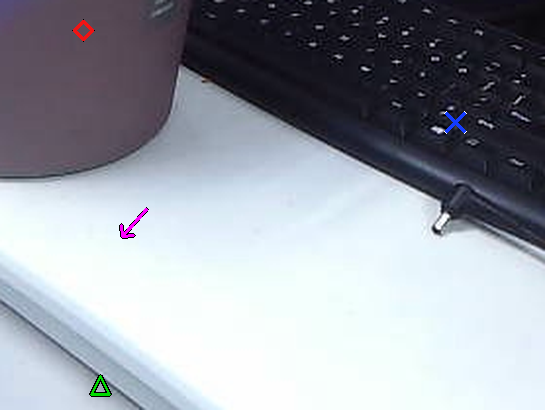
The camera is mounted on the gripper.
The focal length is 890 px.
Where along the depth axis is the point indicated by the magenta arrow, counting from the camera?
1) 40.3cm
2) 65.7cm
1
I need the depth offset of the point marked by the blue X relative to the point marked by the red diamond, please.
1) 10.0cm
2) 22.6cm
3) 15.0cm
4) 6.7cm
1
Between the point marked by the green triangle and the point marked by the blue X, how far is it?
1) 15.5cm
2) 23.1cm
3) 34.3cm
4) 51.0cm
2
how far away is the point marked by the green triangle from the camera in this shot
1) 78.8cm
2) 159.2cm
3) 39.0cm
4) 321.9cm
3
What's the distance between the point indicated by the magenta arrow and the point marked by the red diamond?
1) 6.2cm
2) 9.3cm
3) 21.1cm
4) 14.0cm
2
